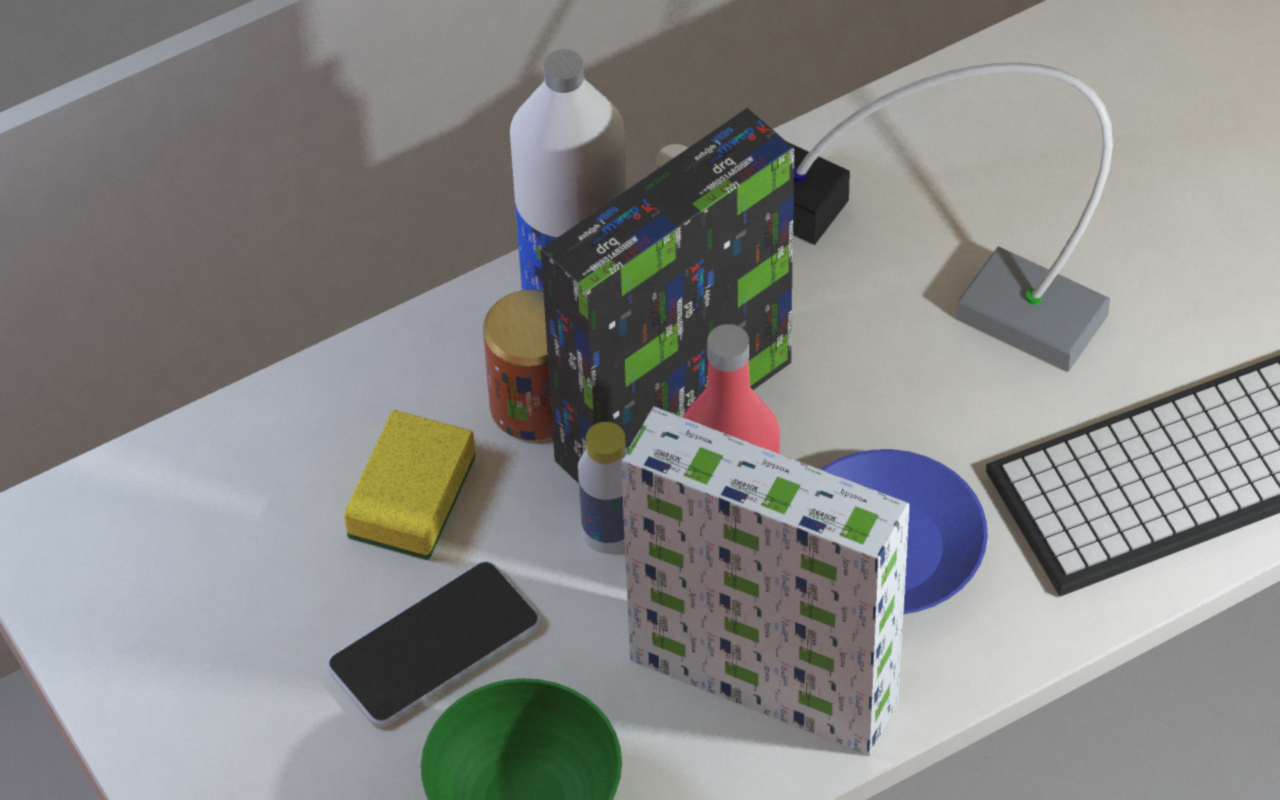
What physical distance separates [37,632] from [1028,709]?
76.6cm

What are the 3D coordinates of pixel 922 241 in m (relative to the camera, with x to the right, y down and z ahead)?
(0.233, -0.130, 3.393)

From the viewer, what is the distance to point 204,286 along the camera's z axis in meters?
3.62

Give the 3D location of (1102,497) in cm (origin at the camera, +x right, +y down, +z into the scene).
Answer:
(36.1, 7.6, 321.8)

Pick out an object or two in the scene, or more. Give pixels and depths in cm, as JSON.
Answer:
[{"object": "can", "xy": [518, 366], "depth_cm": 319.8}, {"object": "box", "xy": [670, 284], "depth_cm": 310.4}]

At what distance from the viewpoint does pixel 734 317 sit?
3.21 m

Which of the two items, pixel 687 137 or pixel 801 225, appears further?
pixel 687 137

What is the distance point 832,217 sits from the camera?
133.80 inches

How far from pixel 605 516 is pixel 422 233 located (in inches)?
25.02

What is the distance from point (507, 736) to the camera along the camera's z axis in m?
3.10

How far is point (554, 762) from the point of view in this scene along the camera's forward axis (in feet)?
10.17

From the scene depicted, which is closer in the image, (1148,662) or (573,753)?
(573,753)

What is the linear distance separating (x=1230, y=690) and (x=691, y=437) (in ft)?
3.51

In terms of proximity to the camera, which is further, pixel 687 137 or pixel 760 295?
pixel 687 137

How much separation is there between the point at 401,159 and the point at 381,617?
0.59 metres

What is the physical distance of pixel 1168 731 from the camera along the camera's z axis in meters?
3.83

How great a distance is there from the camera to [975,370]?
331.4 cm

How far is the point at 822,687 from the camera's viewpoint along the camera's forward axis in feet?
10.03
